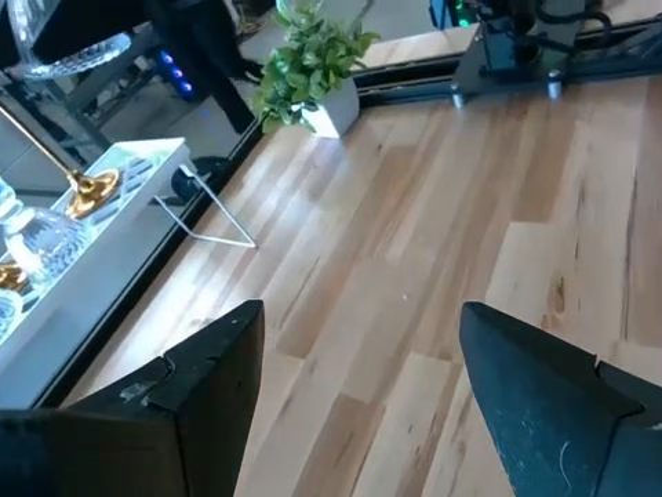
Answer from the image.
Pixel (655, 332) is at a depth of 0.297 m.
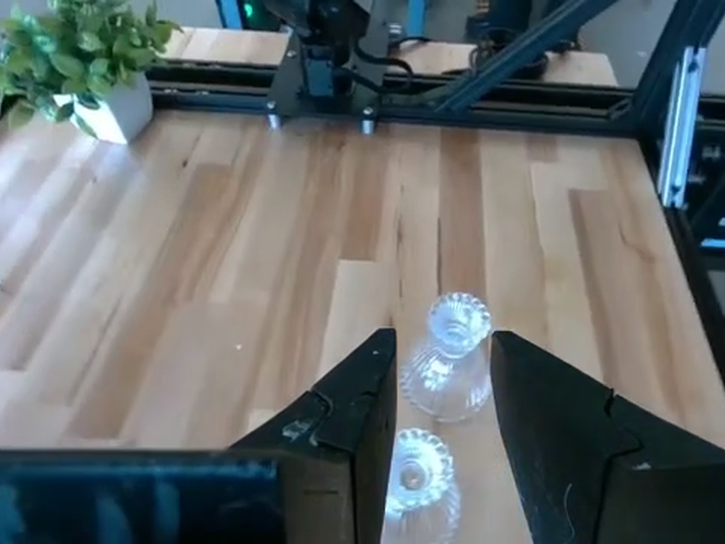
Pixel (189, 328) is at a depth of 0.414 m.
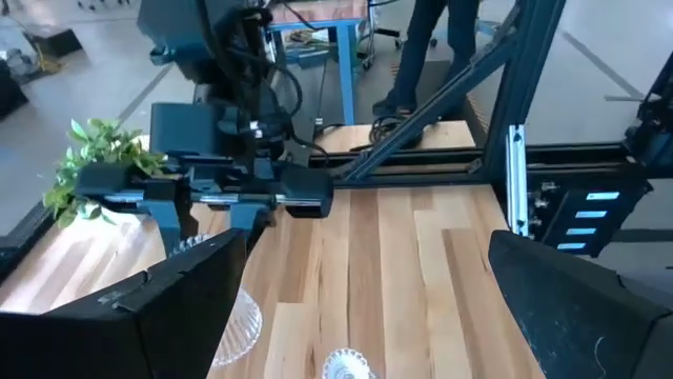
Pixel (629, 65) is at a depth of 2.358 m.
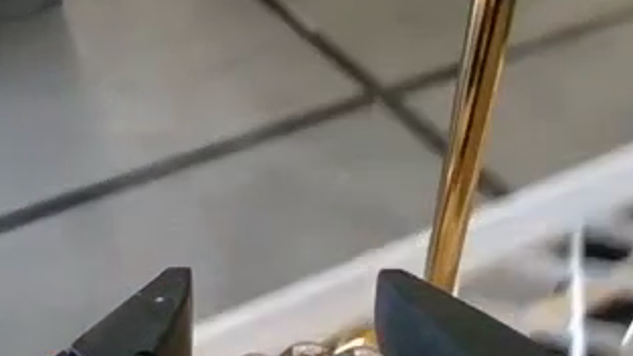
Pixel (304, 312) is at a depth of 0.197 m.
